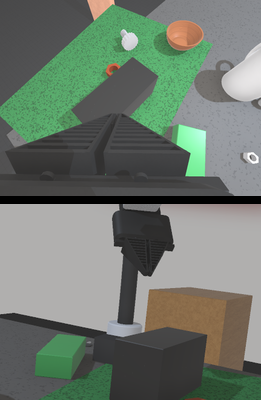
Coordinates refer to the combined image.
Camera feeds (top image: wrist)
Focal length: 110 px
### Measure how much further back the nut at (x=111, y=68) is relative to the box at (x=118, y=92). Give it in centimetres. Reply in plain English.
The nut at (x=111, y=68) is 10.8cm farther back.

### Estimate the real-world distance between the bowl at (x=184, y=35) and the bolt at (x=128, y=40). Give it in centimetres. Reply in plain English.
Roughly 18.2cm.

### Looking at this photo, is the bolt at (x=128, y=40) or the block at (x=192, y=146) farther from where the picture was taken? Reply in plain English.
The bolt, by depth.

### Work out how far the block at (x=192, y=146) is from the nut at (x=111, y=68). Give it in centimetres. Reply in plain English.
26.6cm

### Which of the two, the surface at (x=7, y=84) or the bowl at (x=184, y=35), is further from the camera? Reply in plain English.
That would be the surface at (x=7, y=84).

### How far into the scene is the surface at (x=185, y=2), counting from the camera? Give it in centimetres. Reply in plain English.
It's about 42.1cm away.

